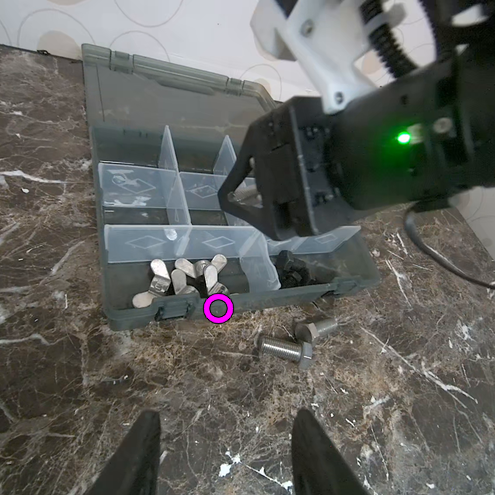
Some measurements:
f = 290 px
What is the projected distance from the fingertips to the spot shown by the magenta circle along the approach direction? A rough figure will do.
6 in

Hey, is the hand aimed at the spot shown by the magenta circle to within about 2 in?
No

